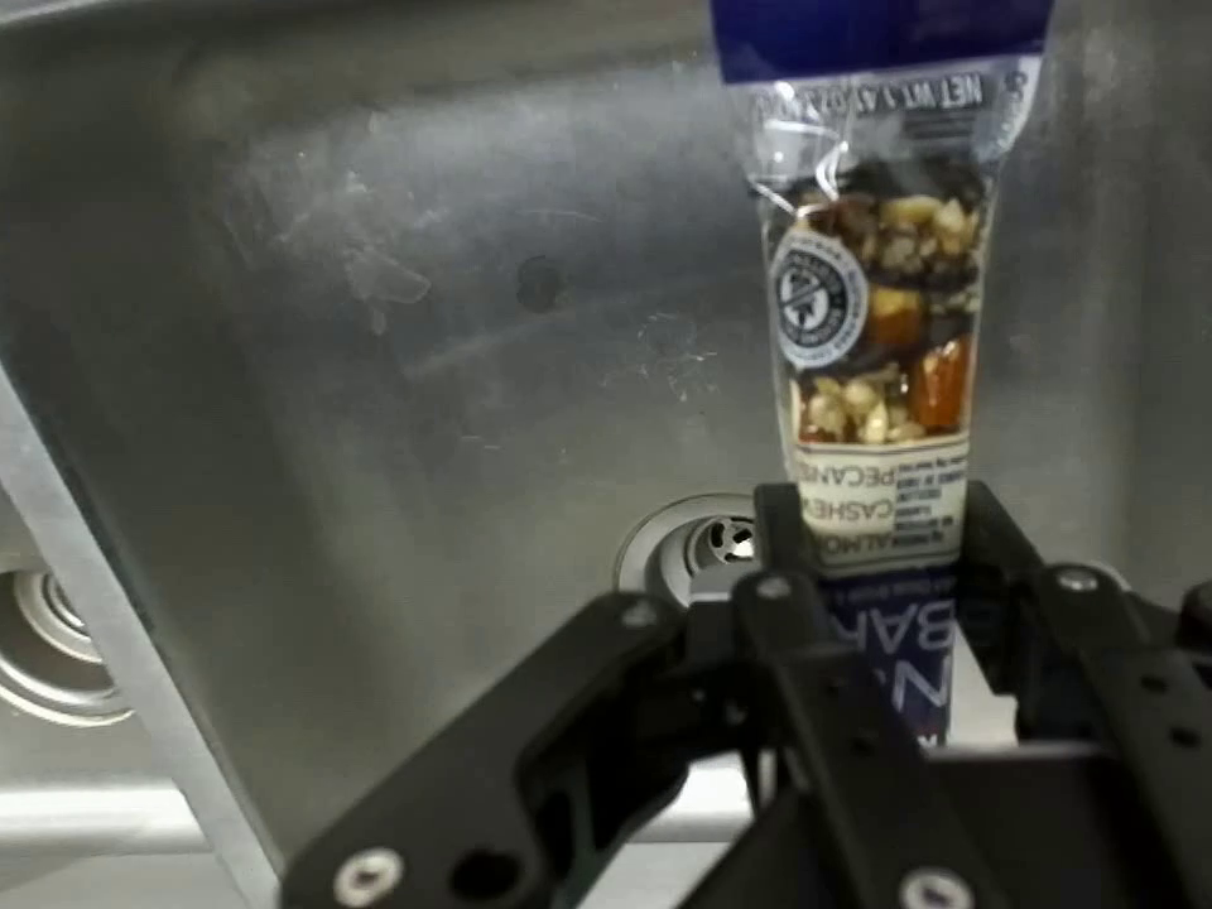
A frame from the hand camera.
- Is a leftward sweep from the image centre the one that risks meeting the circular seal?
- No
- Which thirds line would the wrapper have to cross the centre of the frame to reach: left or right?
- Left
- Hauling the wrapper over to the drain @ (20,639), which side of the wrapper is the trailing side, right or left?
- Right
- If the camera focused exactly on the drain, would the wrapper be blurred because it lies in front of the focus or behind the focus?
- In front of the focus
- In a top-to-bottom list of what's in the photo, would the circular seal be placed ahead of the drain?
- Yes
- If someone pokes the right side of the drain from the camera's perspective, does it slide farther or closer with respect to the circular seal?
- Farther
